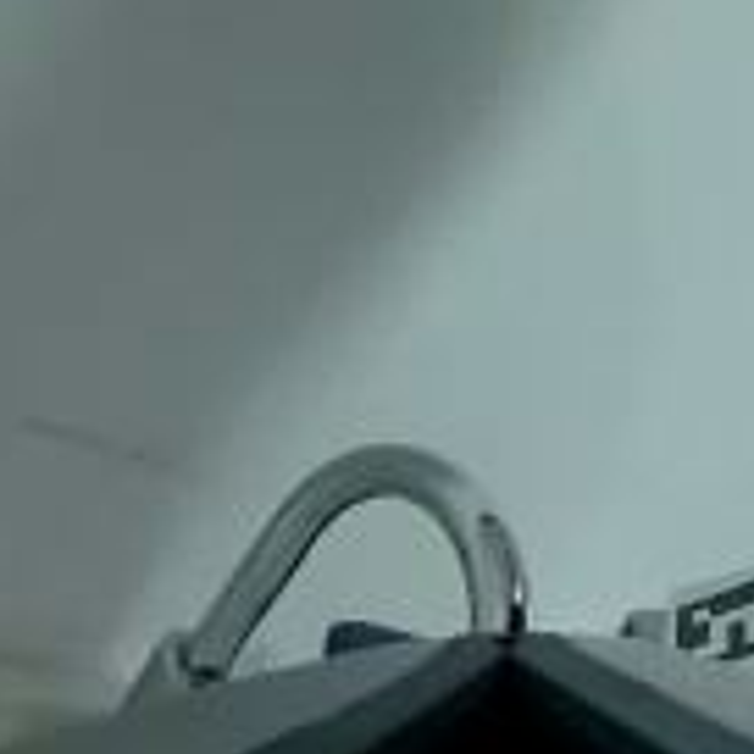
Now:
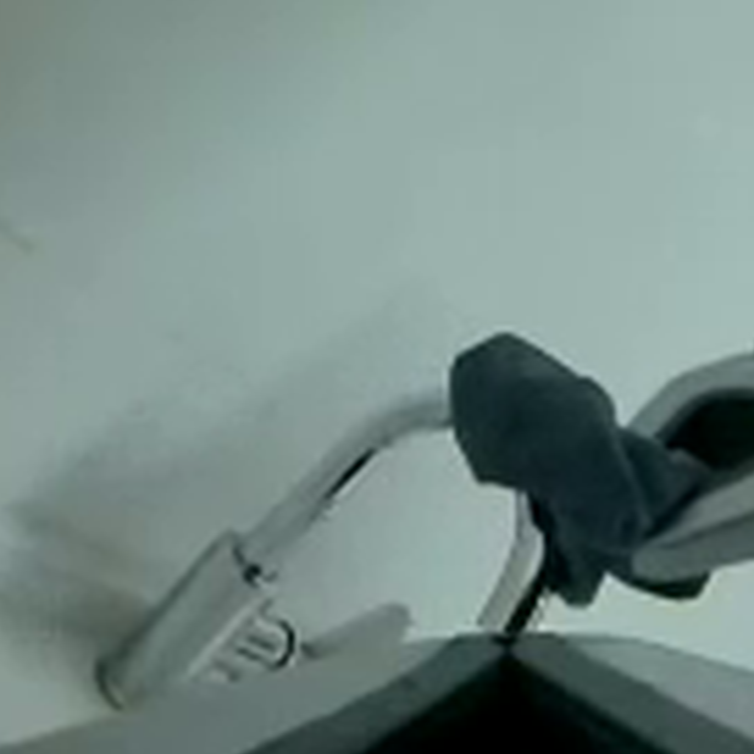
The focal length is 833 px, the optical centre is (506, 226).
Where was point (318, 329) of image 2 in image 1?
[229, 393]
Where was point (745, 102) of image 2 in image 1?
[685, 42]
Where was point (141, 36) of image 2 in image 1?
out of view
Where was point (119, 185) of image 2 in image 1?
out of view
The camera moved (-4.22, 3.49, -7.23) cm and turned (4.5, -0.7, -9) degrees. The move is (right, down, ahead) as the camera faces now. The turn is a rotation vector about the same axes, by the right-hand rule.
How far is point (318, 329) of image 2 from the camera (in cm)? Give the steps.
Same point in image 1: (229, 393)
Lens distortion: too large to triangulate
Depth ~ 48.3 cm
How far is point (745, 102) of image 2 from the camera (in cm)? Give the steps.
Same point in image 1: (685, 42)
Lens distortion: small
Corrected for the turn = (685, 42) rotated by (-4.5, 0.7, 9) degrees = (715, 139)
Disparity in y = 139 - 102 = 37 px
Pixels from centre = 139 - 226 = -87 px
Depth = (focal length * move down - pixels from centre * move ahead) / disparity = (833 * 3.49 - (-87) * (-7.23)) / 37 = (2907.17 - 629.01) / 37 = 2278.16 / 37 = 61.6 cm
